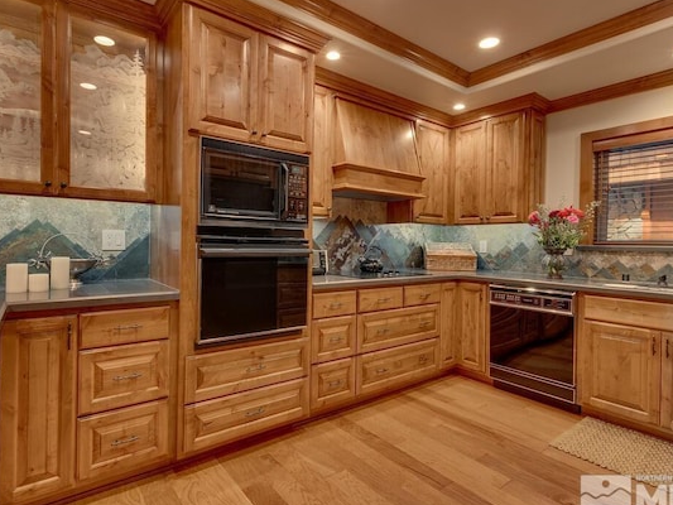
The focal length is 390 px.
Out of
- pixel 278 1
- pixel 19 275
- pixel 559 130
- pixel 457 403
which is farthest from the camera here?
pixel 559 130

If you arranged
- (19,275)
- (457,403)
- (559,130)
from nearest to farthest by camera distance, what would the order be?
(19,275), (457,403), (559,130)

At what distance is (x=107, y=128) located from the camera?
2.16 metres

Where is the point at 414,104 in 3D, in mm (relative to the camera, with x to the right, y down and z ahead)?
(735, -1407, 3661)

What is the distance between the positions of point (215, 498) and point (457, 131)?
378cm

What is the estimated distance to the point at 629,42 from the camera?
101 inches

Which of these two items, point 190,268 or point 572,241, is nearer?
point 190,268

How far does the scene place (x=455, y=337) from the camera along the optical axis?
3572mm

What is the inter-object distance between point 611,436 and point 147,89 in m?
3.63

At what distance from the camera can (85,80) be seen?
2.07 meters

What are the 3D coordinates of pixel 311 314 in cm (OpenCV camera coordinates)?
(-17, 40, 250)

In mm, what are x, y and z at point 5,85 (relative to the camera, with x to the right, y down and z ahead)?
(-1672, -845, 1855)

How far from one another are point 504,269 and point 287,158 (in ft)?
8.91

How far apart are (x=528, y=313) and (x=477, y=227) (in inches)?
53.4

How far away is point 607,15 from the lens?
8.25ft

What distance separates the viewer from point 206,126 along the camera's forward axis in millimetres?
2009

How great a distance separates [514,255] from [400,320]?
1585 millimetres

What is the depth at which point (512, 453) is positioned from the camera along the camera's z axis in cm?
231

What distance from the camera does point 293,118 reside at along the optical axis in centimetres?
236

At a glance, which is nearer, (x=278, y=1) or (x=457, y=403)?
(x=278, y=1)

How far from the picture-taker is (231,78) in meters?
2.10

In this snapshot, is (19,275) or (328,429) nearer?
(19,275)

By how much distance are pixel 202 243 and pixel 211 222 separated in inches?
4.6
